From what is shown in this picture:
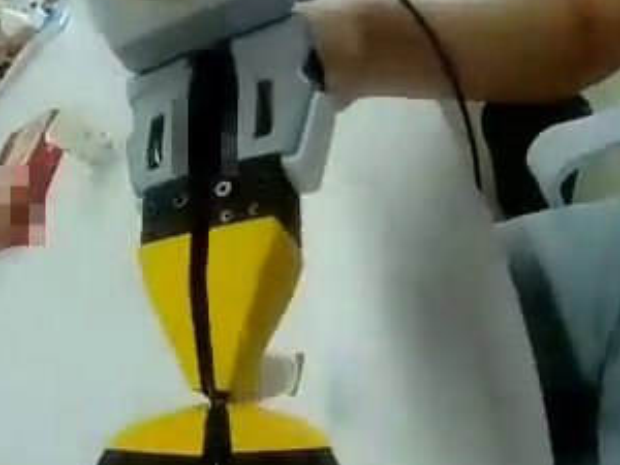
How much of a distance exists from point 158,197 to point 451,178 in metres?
0.228

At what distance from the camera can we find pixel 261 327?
128mm

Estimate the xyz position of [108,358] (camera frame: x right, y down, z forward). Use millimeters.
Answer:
(-175, 116, 348)

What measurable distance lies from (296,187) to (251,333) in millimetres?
51

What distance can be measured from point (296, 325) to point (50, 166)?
502 millimetres

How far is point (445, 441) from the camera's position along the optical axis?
0.728 ft

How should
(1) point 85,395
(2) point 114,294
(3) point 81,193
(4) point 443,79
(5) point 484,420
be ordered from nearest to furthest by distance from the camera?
(5) point 484,420, (4) point 443,79, (1) point 85,395, (2) point 114,294, (3) point 81,193

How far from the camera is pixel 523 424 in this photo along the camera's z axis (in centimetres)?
20.8

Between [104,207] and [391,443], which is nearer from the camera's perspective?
[391,443]

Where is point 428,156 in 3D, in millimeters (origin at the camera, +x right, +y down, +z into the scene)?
(94, -58, 329)

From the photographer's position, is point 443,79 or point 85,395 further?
point 85,395

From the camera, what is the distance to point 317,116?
0.482ft

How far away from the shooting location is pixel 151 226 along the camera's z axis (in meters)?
0.144

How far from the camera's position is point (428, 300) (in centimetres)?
27.2

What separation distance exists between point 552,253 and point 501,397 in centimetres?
29.7

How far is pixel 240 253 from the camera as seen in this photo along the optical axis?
12.8 cm

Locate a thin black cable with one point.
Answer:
(445, 63)

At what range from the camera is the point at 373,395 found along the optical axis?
25.3 centimetres
